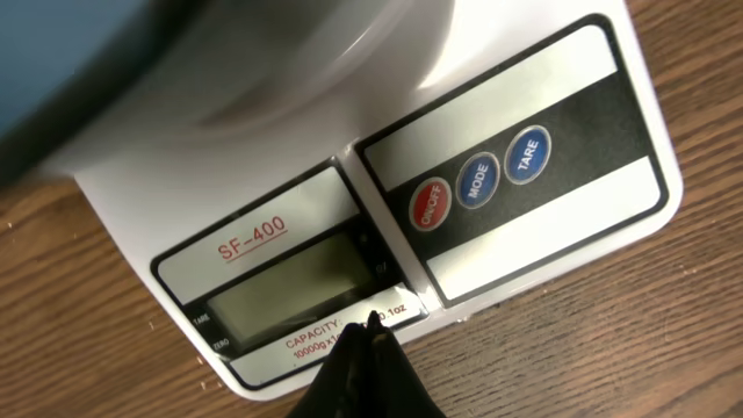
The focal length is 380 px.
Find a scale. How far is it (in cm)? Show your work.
Position in the image: (329, 220)
Edge pixels: (154, 293), (645, 68)
Size in pixels = sqrt((645 - 154)**2 + (293 - 68)**2) = 540 px
Physical size ~ 15.0 cm
Depth = focal length * physical size / size in pixels = 380 * 15.0 / 540 = 10.6 cm
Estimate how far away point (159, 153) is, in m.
0.10
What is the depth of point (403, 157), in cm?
10.1
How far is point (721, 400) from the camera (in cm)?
12.5
